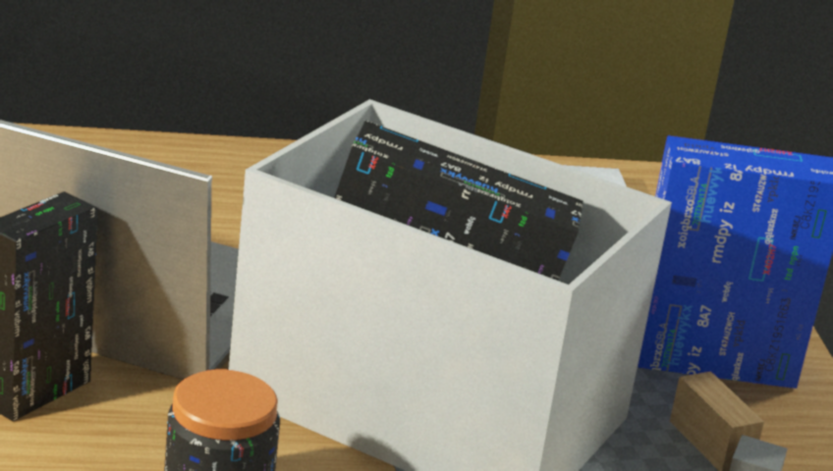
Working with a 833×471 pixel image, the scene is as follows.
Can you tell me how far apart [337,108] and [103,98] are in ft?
1.550

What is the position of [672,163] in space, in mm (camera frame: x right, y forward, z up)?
(229, 1594, 65)

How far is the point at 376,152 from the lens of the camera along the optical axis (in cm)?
147.2

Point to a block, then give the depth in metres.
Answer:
(712,417), 1.554 metres

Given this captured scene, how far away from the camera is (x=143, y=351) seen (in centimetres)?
157.9

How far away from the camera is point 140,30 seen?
3896 mm

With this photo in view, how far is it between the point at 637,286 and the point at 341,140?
11.69 inches

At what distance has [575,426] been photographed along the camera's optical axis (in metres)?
1.476

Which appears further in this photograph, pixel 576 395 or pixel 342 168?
pixel 342 168

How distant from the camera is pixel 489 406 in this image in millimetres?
1430

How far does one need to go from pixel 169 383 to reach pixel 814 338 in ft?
2.149

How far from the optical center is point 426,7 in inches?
167.03

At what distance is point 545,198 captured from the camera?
1501 millimetres

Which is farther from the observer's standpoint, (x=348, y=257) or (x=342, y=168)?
(x=342, y=168)

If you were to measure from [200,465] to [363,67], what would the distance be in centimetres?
255.8

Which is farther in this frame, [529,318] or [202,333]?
[202,333]

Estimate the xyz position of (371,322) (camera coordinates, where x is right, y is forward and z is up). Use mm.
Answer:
(-37, 1459, -71)

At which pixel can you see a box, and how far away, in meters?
(460, 200), 1.468 meters

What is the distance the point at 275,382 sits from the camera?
1.536m
